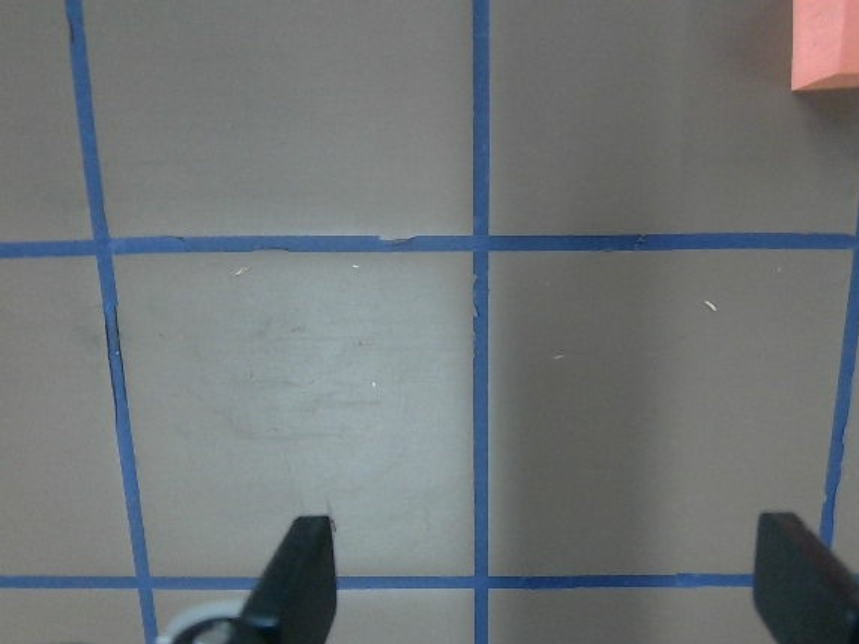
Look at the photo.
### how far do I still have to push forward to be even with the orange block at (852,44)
24.2 cm.

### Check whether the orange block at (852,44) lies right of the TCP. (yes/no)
Yes.

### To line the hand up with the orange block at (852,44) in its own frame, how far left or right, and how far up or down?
Right: 16.8 cm, up: 15.5 cm.

